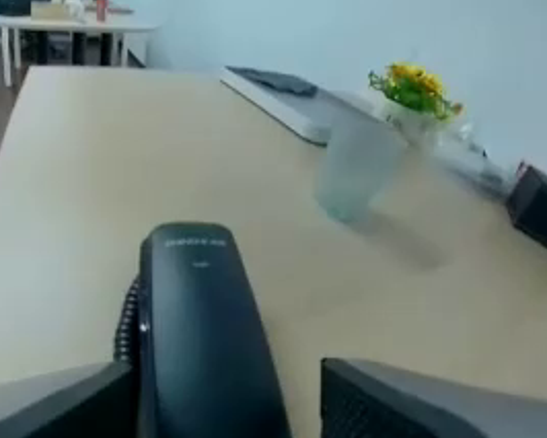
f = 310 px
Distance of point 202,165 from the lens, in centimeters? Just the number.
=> 35.0
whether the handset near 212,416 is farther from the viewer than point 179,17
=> No.
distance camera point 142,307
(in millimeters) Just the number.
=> 122
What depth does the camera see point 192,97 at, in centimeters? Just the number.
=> 55.4
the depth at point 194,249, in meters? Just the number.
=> 0.150
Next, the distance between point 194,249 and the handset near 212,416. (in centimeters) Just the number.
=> 7.9
